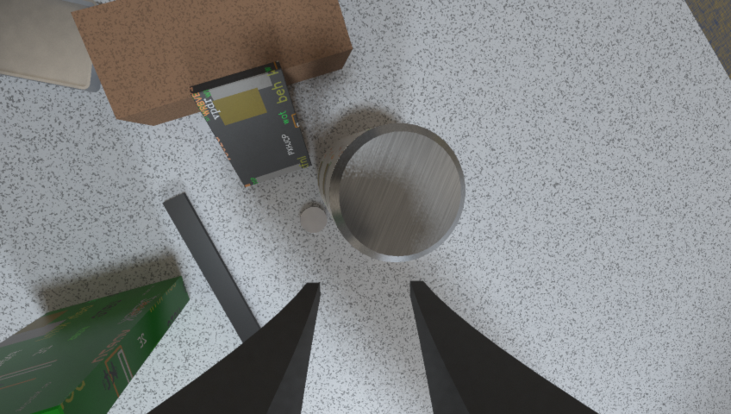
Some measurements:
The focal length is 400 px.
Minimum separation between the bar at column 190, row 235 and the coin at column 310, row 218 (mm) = 63
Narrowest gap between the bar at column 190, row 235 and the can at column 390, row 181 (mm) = 85
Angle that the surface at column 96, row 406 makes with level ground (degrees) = 90
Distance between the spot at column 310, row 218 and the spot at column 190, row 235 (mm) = 85
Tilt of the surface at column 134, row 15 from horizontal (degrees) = 0
